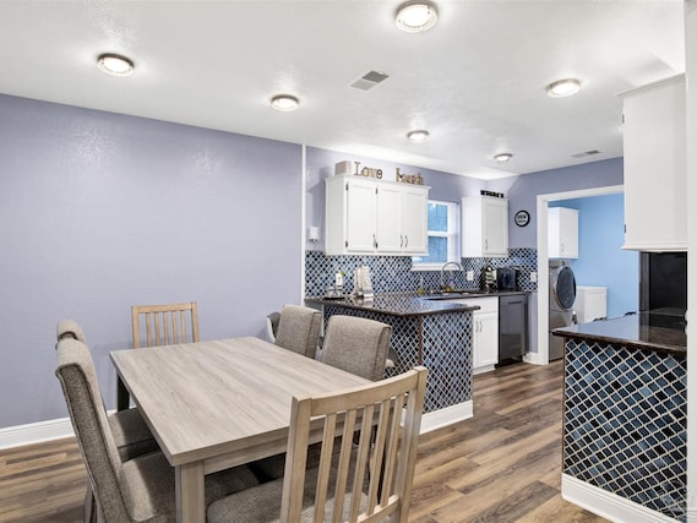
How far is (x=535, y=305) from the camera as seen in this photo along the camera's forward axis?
209 inches

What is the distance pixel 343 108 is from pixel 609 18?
169 cm

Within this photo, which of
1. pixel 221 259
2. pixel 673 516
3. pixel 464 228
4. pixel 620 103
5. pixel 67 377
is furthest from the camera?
pixel 464 228

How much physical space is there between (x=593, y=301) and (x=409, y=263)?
3320 millimetres

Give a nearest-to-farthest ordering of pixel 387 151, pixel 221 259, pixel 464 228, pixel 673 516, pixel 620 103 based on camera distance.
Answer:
pixel 673 516, pixel 620 103, pixel 221 259, pixel 387 151, pixel 464 228

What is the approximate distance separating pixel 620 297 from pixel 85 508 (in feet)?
23.3

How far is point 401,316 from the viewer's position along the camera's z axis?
3.07 m

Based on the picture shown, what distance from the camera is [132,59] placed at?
227 cm

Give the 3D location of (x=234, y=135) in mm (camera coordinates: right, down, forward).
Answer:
(-1033, -1141, 3672)

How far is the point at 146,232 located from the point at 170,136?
0.82 meters

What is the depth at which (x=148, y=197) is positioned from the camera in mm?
3255

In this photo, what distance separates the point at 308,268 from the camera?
13.6ft

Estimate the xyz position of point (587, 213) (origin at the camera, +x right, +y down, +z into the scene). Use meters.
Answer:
(3.87, -0.78, 6.82)

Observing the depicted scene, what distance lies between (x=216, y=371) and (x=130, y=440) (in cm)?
46

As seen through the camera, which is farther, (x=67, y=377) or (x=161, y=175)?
(x=161, y=175)

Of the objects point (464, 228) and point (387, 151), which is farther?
point (464, 228)

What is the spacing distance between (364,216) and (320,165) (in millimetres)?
706

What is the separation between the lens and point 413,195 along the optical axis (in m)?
4.55

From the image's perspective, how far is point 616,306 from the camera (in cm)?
651

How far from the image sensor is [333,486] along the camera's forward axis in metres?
1.46

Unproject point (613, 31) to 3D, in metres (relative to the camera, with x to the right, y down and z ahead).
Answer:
(1.29, -1.12, 2.05)

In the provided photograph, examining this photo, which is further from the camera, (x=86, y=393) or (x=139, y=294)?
(x=139, y=294)

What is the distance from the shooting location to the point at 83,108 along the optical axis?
118 inches
